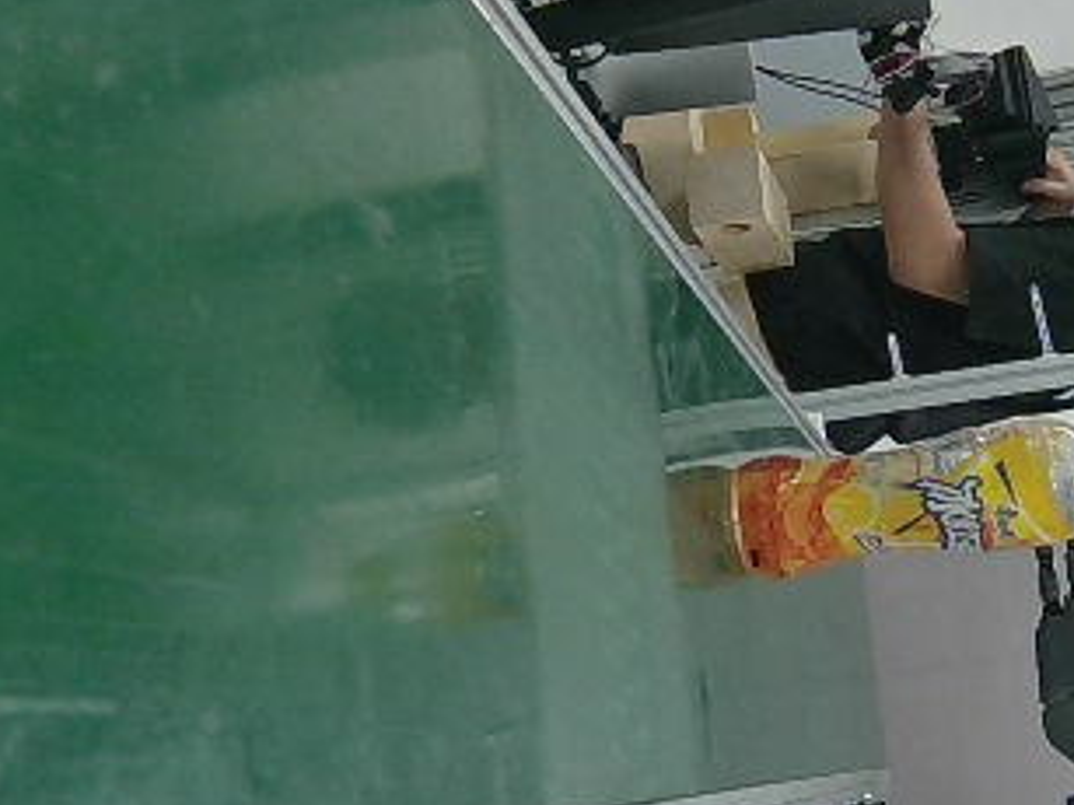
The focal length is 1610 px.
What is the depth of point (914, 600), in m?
1.759
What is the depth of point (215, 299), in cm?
28.9
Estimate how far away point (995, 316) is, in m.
2.045
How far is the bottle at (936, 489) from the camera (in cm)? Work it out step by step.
Physical span ~ 6.0 cm
Edge pixels: (931, 444), (944, 548)
Span in the image = sqrt((944 - 931)**2 + (548 - 444)**2) = 105 px
Distance from the camera = focal length * physical span / span in the image = 1610 * 6.0 / 105 = 92.0 cm
